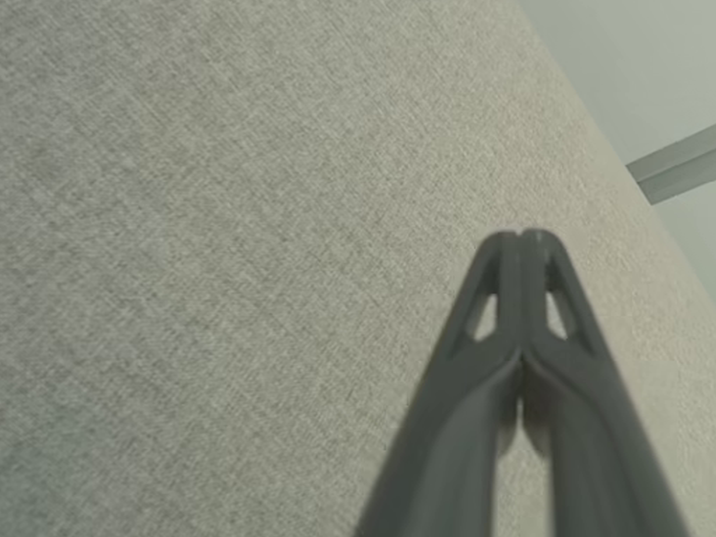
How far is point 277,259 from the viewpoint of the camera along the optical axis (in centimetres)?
20.1

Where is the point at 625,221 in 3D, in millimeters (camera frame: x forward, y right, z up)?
(393, 163, 28)

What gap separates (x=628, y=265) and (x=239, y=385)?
26.1cm

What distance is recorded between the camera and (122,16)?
19.3cm

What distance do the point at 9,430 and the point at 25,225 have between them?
0.140ft

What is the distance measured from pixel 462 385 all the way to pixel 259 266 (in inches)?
5.08

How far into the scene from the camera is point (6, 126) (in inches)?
6.50

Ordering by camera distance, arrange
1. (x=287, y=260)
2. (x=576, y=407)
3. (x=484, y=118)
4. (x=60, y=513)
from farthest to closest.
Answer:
(x=484, y=118) > (x=287, y=260) > (x=60, y=513) > (x=576, y=407)

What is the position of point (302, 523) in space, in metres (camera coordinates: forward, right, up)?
(0.183, -0.013, -0.064)

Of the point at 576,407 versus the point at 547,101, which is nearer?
the point at 576,407

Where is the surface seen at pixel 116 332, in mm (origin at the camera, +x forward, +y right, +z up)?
(168, -53, -14)

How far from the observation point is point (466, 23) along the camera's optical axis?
33.2 cm

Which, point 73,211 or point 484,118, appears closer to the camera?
point 73,211

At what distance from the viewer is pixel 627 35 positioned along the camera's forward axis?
678mm

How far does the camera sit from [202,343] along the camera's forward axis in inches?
7.06

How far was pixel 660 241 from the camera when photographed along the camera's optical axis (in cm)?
43.3

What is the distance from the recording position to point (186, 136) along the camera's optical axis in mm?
194

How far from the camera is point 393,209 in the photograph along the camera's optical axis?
0.240 metres

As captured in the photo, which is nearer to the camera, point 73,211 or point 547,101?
point 73,211

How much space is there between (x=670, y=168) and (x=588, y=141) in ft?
1.439

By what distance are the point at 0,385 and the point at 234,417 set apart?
0.051 meters

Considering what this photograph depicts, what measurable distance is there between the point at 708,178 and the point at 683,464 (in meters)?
0.542

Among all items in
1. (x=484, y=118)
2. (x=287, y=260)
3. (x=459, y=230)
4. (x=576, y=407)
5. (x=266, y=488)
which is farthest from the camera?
(x=484, y=118)
